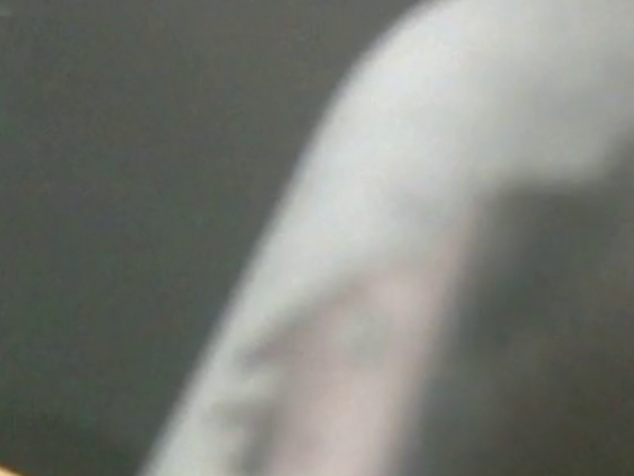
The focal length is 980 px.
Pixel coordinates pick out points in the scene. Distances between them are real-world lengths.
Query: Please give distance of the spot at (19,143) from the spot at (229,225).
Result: 12.4 centimeters
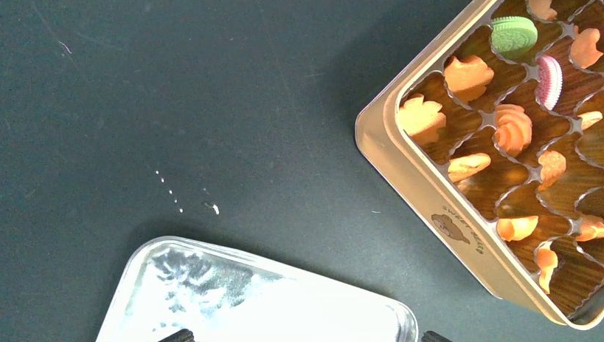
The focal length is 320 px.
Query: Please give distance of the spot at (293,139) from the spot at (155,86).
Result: 9.0 centimeters
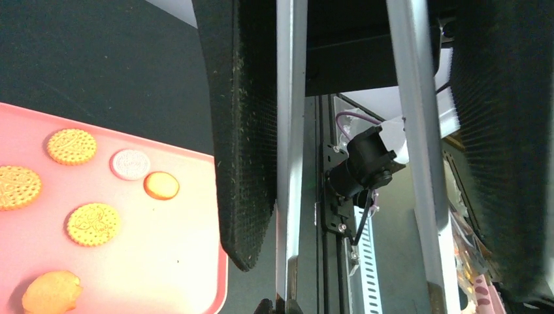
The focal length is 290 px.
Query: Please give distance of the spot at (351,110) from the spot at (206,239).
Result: 52.7 centimeters
